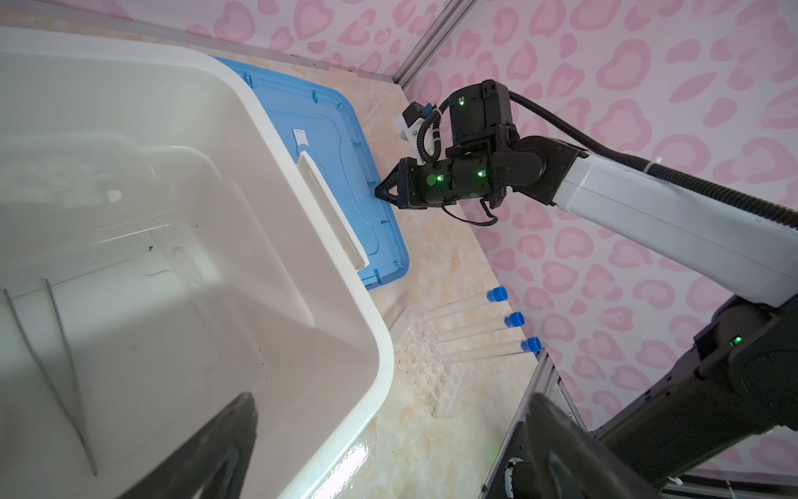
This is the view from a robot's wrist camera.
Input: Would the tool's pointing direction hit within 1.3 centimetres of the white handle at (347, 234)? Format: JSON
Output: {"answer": false}
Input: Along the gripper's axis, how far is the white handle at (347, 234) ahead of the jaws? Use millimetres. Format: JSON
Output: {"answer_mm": 130}
